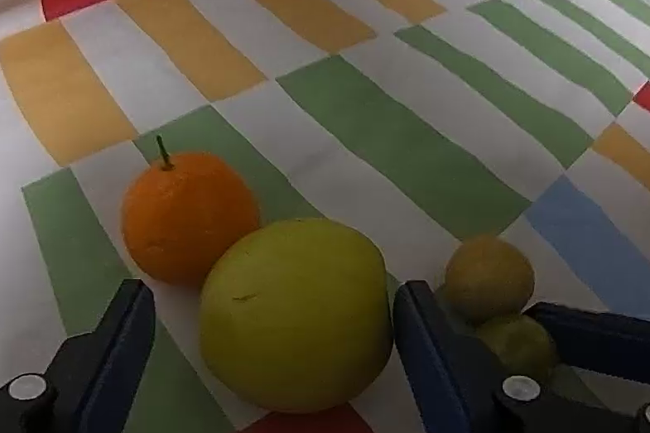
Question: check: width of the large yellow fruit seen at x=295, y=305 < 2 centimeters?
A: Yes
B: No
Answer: B: No

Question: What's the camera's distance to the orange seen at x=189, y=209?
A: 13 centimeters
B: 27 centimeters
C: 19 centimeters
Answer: A: 13 centimeters

